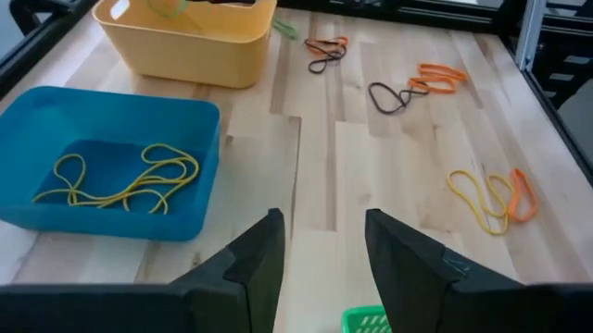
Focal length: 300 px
[request] Which side border of the image, left or right, has less space between it and the yellow basket at (202, 46)?
(A) right
(B) left
[reply] (B)
[request] With x increasing rightward, is the step dx from the blue basket at (58, 121) to the image centre positive?
(A) yes
(B) no
[reply] (A)
